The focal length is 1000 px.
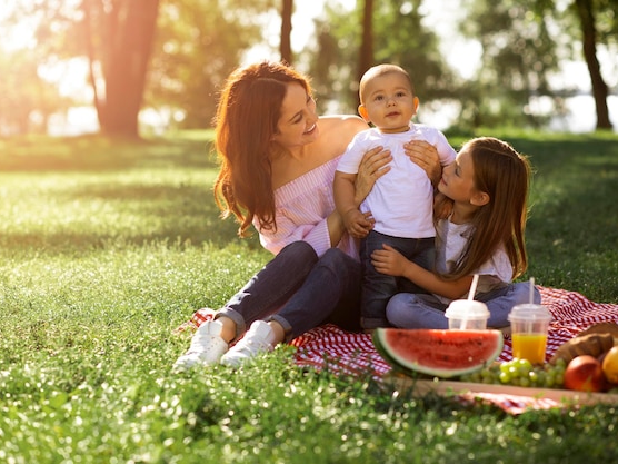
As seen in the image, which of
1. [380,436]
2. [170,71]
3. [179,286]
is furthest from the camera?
[170,71]

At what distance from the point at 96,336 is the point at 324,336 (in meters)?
1.14

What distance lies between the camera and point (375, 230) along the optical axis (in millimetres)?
5092

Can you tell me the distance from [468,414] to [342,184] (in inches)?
77.6

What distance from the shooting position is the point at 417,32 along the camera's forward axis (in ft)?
107

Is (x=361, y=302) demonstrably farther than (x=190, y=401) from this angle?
Yes

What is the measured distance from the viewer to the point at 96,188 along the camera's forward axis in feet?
45.7

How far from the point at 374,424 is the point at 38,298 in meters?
3.05

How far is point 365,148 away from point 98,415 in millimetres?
2312

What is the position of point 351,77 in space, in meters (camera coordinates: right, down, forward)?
(2.12, -7.66, 49.40)

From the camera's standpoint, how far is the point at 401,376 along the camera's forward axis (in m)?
3.97

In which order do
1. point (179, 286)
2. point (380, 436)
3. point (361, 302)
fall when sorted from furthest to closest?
point (179, 286)
point (361, 302)
point (380, 436)

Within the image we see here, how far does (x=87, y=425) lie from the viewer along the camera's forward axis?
3330 mm

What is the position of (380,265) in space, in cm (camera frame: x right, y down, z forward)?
(36, 17, 495)

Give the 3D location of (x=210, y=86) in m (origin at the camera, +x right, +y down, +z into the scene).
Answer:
(-4.85, -7.18, 49.15)

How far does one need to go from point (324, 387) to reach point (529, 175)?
1893mm

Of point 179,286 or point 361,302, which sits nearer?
point 361,302

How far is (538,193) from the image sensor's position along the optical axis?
11.6 metres

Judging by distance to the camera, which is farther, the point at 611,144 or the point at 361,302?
the point at 611,144

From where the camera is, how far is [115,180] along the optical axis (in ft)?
49.2

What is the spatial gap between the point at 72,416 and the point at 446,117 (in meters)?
46.4

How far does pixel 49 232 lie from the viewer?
9.22 meters

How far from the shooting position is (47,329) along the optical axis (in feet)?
16.8
